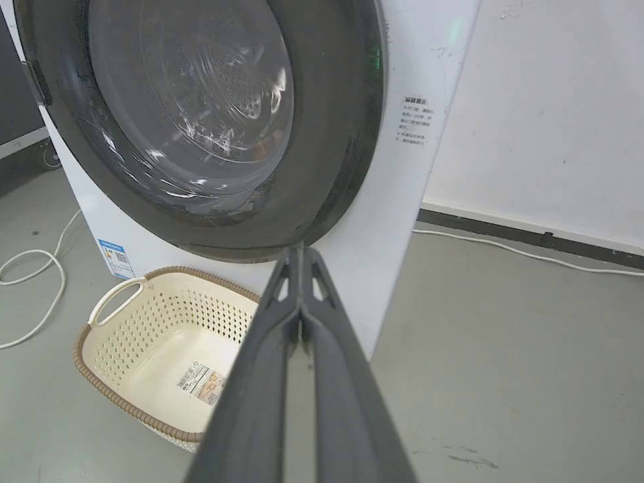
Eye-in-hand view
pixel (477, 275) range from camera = 34.4 inches
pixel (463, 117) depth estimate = 33.0 inches
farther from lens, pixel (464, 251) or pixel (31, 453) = Pixel (464, 251)
